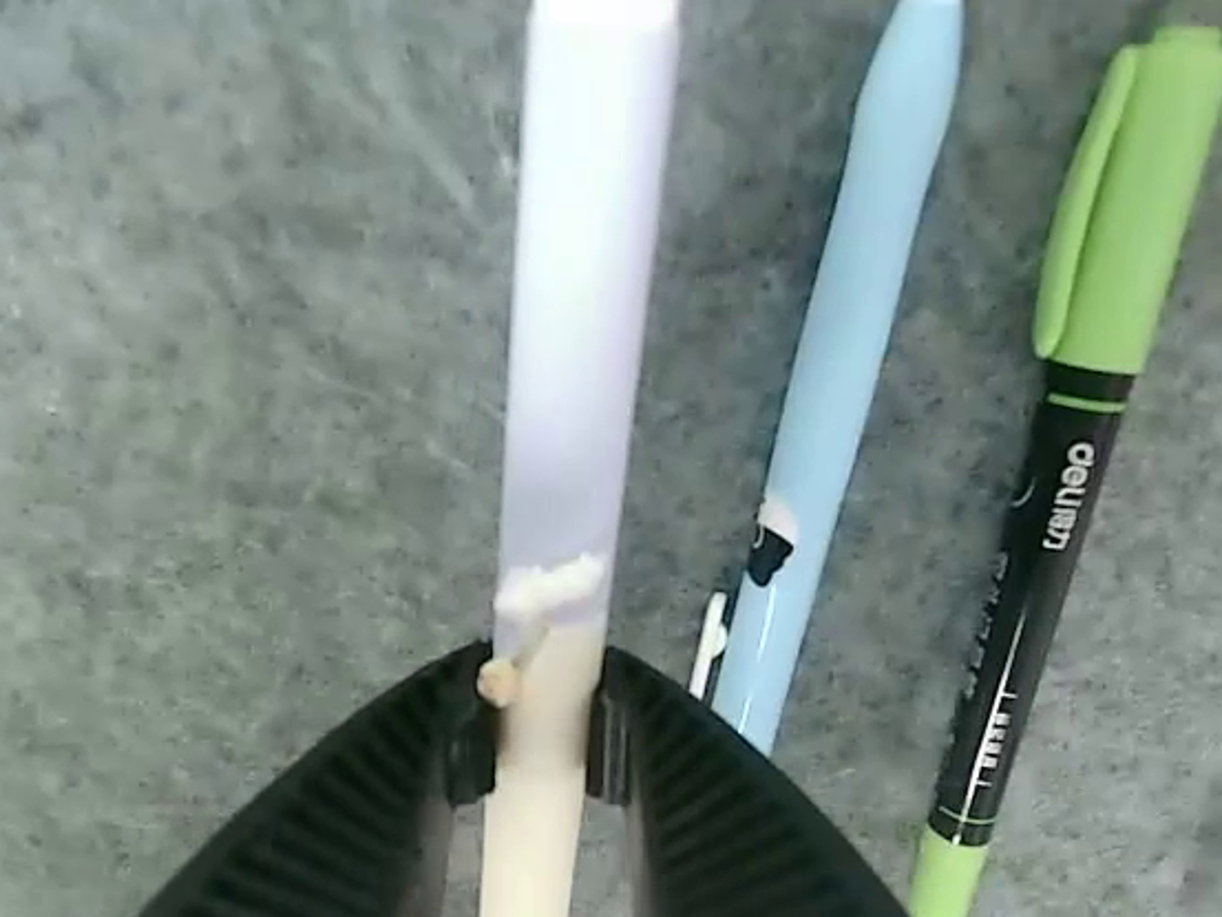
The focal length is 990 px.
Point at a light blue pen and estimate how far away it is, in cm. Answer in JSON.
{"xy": [856, 323], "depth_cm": 13.4}
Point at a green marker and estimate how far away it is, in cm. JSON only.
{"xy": [1077, 414], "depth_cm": 13.4}
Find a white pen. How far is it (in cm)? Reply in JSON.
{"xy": [586, 323], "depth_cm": 10.2}
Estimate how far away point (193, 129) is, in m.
0.130
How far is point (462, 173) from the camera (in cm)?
13.3
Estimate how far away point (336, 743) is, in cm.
10.7
